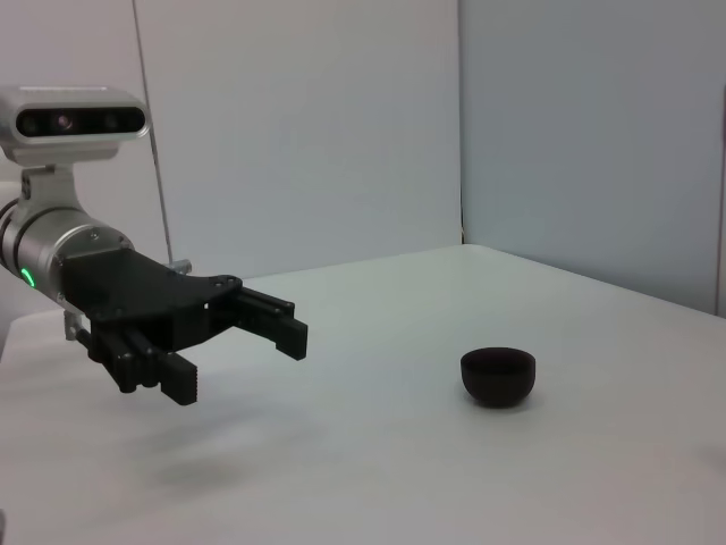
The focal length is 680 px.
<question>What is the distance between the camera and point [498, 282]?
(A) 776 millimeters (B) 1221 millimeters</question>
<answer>A</answer>
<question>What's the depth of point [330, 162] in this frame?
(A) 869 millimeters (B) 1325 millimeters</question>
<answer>A</answer>
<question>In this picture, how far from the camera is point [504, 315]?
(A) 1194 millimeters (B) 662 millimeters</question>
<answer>B</answer>
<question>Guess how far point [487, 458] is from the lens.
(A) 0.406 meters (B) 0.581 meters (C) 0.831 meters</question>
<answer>A</answer>
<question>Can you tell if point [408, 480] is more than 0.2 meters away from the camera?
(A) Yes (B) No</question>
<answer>A</answer>
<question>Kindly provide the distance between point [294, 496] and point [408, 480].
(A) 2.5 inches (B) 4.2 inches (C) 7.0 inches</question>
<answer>A</answer>
